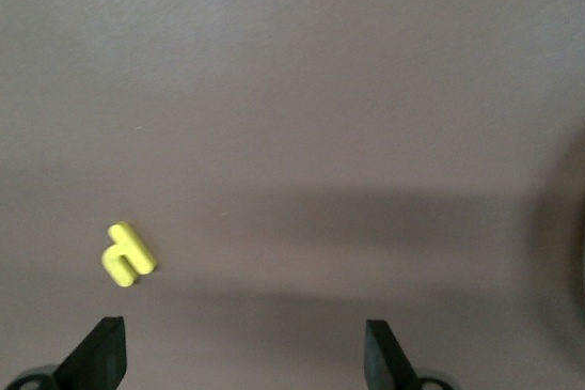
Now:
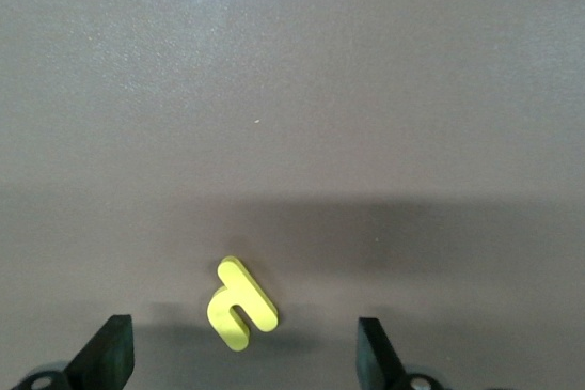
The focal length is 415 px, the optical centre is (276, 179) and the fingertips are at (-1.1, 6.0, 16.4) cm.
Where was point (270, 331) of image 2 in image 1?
[148, 274]
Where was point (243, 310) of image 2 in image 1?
[129, 259]
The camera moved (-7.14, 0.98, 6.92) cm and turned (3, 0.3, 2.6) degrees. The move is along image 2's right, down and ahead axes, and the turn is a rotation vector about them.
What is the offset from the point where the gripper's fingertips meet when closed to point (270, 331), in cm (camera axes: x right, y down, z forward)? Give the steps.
Match in image 1: (148, 274)
Lens distortion: small
Without the rotation = (148, 274) rotated by (-3, -0.3, -2.6) degrees = (149, 303)
Disparity in x = 149 - 270 = -121 px
Pixels from centre = 149 - 276 = -127 px
Depth = (focal length * move right - pixels from centre * move ahead) / disparity = (415 * (-7.14) - (-127) * 6.92) / (-121) = (-2963.1 - (-878.84)) / (-121) = -2084.26 / (-121) = 17.2 cm
Right of the camera = (x - centre x) * depth / focal length = (270 - 276) * 17.2 / 415 = -0.2 cm
Down from the camera = (y - centre y) * depth / focal length = (331 - 179) * 17.2 / 415 = 6.3 cm
From the fingertips = (right, down, depth) - fingertips = (-0.2, 6.3, 17.2) - (-1.1, 6.0, 16.4) = (0.9, 0.3, 0.8) cm
Would closing now pinch that exact spot? maybe
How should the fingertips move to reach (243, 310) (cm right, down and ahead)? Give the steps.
Match in image 1: (129, 259)
Lens distortion: small
Without the rotation = (129, 259) rotated by (-3, -0.3, -2.6) degrees = (129, 289)
Disparity in x = 129 - 243 = -114 px
Pixels from centre = 129 - 276 = -147 px
Depth = (focal length * move right - pixels from centre * move ahead) / disparity = (415 * (-7.14) - (-147) * 6.92) / (-114) = (-2963.1 - (-1017.24)) / (-114) = -1945.86 / (-114) = 17.1 cm
Right of the camera = (x - centre x) * depth / focal length = (243 - 276) * 17.1 / 415 = -1.4 cm
Down from the camera = (y - centre y) * depth / focal length = (310 - 179) * 17.1 / 415 = 5.4 cm
From the fingertips = (right, down, depth) - fingertips = (-1.4, 5.4, 17.1) - (-1.1, 6.0, 16.4) = (-0.3, -0.6, 0.7) cm
Would closing now pinch that exact spot? maybe
